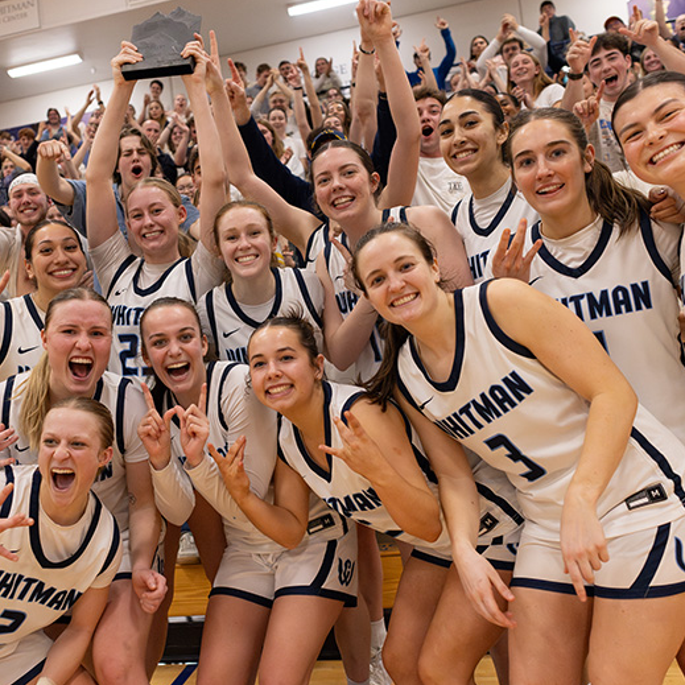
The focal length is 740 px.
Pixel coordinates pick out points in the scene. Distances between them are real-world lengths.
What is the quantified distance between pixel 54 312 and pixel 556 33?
7814 mm

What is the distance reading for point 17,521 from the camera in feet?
7.11

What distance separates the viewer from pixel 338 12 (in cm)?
1077

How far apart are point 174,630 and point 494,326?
2670mm

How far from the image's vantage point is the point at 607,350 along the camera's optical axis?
211cm

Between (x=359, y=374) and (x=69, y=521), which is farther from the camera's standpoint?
(x=359, y=374)

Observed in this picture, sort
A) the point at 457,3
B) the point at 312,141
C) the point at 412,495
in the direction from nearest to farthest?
the point at 412,495
the point at 312,141
the point at 457,3

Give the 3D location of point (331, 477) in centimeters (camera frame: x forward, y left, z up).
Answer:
(241, 3, -44)

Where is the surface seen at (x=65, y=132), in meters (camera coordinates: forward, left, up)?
(8.10, 3.02, 2.28)

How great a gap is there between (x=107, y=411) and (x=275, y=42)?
1038 centimetres

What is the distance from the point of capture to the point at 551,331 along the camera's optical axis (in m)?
1.89

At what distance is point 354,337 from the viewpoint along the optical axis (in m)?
2.75

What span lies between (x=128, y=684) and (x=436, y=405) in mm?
1371

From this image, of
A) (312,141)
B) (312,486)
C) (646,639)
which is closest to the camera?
(646,639)

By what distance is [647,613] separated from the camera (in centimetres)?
179

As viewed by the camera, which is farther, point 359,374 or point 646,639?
point 359,374

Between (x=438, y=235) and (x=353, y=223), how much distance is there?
1.33 feet

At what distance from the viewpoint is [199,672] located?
2.54m

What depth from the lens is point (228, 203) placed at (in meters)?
3.01

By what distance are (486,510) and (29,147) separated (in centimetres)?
747

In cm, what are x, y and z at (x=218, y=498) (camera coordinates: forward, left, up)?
(261, 44, -55)

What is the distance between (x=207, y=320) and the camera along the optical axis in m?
3.01

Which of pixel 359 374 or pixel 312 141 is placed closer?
pixel 359 374
